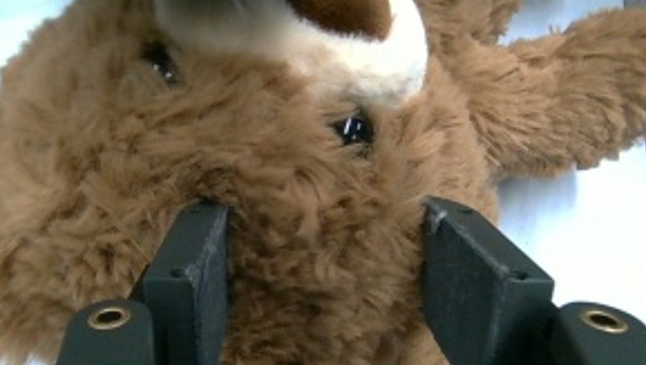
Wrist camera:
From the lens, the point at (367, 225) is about 95mm away.
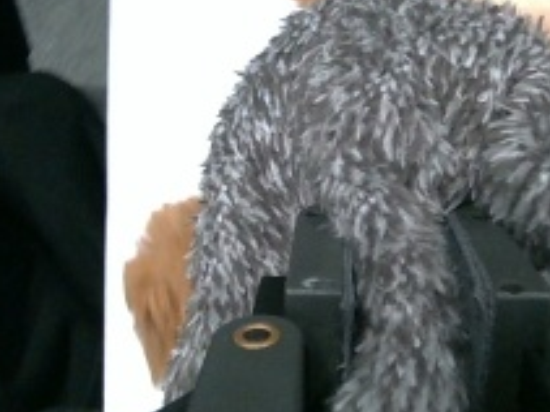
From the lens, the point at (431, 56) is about 117mm away.
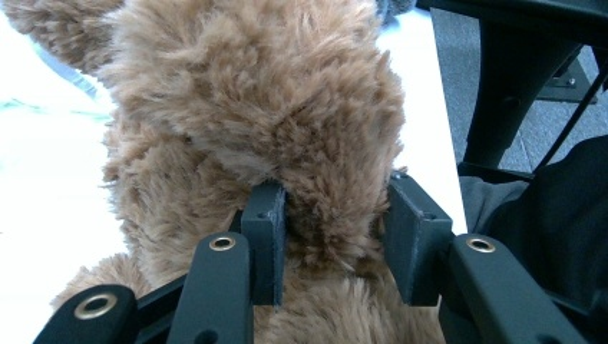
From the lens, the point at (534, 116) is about 1031mm away.
